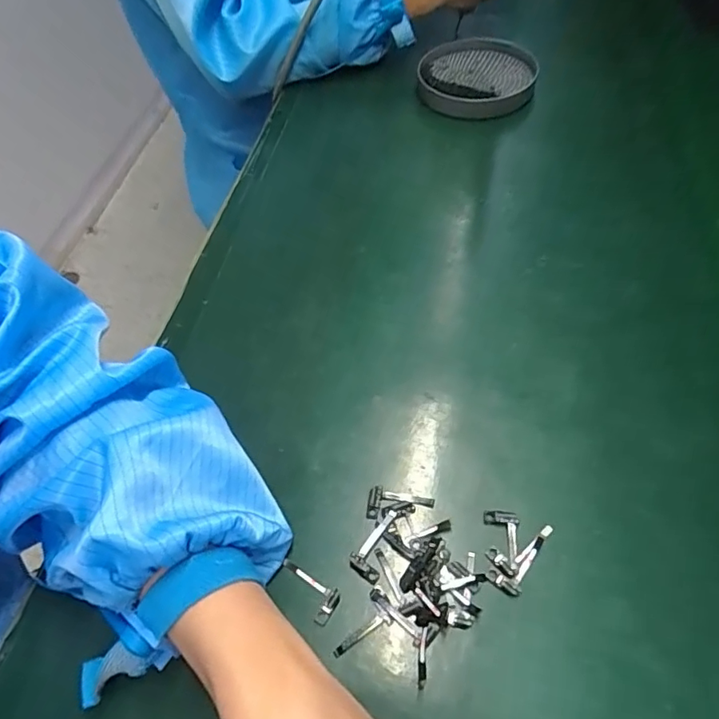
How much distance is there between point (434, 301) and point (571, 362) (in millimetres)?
101

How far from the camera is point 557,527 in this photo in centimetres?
27.8

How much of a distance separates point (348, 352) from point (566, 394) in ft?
0.474

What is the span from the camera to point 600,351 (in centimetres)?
34.2

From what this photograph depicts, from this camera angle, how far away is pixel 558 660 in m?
0.246

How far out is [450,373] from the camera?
337 millimetres

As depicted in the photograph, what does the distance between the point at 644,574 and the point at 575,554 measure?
1.38 inches

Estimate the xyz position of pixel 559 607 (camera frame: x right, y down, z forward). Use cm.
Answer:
(10.0, 12.4, 25.7)

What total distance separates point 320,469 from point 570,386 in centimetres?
16.6

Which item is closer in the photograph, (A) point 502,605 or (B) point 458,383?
(A) point 502,605

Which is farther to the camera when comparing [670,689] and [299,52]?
[299,52]

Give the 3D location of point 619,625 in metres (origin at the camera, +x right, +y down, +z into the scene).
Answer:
(0.128, 0.131, 0.254)

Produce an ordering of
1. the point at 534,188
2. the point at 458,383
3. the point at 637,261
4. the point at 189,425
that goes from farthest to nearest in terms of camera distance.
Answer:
the point at 534,188, the point at 637,261, the point at 458,383, the point at 189,425

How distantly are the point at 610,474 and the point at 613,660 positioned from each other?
0.313ft

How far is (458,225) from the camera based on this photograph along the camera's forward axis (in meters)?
0.414

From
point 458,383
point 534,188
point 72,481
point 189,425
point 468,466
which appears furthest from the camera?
point 534,188

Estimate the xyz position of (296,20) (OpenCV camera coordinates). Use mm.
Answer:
(-62, -335, 508)

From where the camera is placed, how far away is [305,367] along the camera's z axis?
1.168 ft

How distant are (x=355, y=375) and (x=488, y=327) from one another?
0.097m

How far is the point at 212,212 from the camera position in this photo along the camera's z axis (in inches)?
33.88

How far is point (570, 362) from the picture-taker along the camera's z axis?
0.338 m

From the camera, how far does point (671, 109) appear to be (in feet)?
2.147

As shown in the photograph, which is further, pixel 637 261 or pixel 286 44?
pixel 286 44
